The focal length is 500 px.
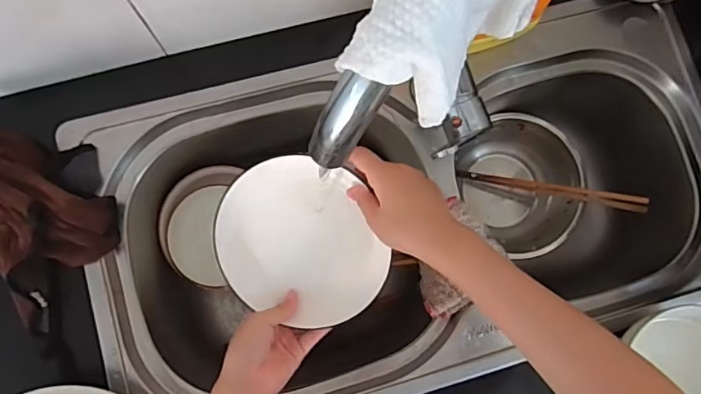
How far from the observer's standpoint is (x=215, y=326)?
66.7 centimetres

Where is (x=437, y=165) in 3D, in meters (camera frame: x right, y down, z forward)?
(0.098, -0.036, 0.571)

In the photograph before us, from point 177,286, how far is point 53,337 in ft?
0.531

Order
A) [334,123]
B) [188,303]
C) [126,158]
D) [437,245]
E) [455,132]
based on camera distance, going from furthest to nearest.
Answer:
[188,303], [126,158], [455,132], [437,245], [334,123]

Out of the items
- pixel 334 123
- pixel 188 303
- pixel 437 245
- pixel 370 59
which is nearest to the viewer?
pixel 370 59

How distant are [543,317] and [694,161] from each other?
36.4cm

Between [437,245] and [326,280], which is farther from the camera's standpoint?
[326,280]

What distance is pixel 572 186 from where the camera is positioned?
2.227 feet

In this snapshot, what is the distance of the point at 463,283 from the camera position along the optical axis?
0.391 metres

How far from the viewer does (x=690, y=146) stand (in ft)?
1.922

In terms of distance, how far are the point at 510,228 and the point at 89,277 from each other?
534 mm

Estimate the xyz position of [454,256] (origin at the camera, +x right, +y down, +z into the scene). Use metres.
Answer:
(0.081, 0.047, 0.393)

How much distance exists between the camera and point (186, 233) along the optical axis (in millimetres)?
641

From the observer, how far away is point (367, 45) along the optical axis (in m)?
0.218

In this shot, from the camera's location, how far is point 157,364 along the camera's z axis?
1.711 feet

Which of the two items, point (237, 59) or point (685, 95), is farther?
point (237, 59)

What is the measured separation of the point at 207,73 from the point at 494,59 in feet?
1.253

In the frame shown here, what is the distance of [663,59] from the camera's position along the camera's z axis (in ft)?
1.937

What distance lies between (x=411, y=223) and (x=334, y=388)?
23.0 cm

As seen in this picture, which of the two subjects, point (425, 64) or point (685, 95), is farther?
point (685, 95)

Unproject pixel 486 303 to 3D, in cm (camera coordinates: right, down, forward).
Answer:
(10.4, 8.2, 38.4)

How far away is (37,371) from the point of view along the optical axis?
0.507m

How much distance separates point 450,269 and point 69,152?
408mm
